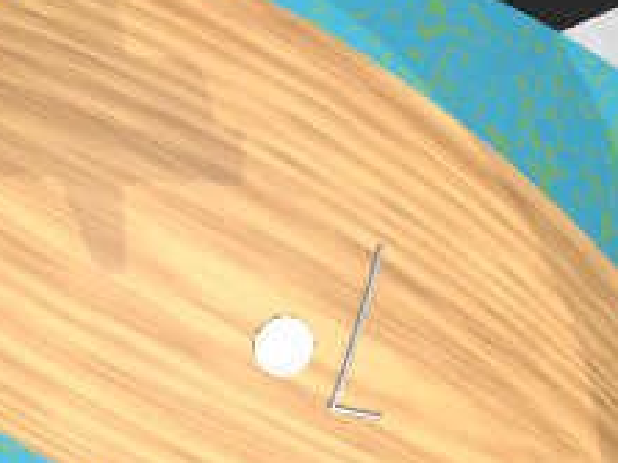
**Would the surface at <536, 361> be farther from the viewpoint than the surface at <117, 120>?
a: Yes b: No**
a

**Of the surface at <18, 40> and the surface at <489, 361>, which one is farther from the camera?
a: the surface at <489, 361> b: the surface at <18, 40>**
a

**What distance separates the hex key @ <353, 345> from the camera?
a: 10.1 centimetres b: 19.5 centimetres**
b

**Looking at this photo, what's the depth of the coin @ <284, 345>?
a: 9.5 centimetres b: 18.9 centimetres**
b

**Determine the distance from the hex key @ <353, 345> to the coin @ <284, 345>.
a: 2.9 centimetres b: 4.2 centimetres**
a

**Looking at this photo, what's the depth of the surface at <167, 212>?
a: 26.9 centimetres b: 62.2 centimetres c: 17.7 centimetres d: 41.0 centimetres**
c

**Depth to the surface at <250, 359>, please.
a: 10.1 centimetres b: 18.8 centimetres**
b

**What's the 3D distance the surface at <167, 212> to the surface at <117, 120>?
a: 6.6 centimetres b: 4.0 centimetres c: 2.5 centimetres**
b

